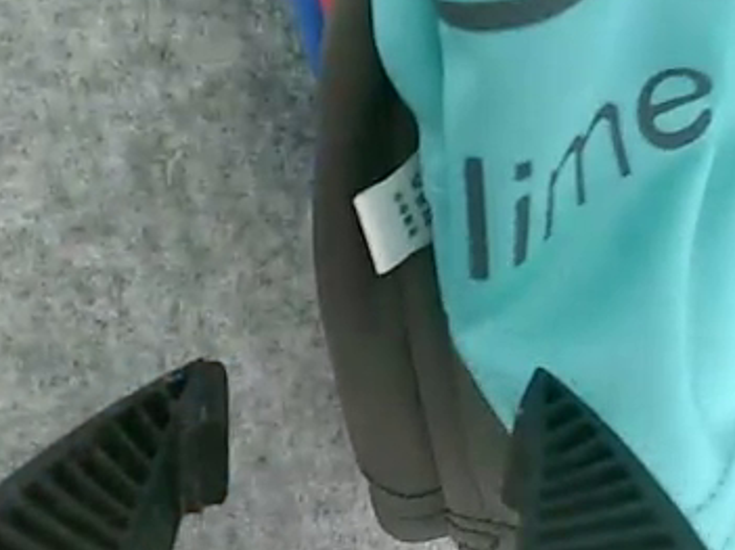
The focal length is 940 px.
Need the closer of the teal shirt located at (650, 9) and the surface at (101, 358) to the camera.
the teal shirt located at (650, 9)

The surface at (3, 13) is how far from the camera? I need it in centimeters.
17.6 centimeters

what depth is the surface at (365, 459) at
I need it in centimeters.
16.9 centimeters

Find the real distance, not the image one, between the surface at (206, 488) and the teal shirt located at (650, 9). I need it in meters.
0.085 meters

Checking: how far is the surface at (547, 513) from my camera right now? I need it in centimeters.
10.2 centimeters

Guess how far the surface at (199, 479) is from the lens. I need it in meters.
0.124 meters

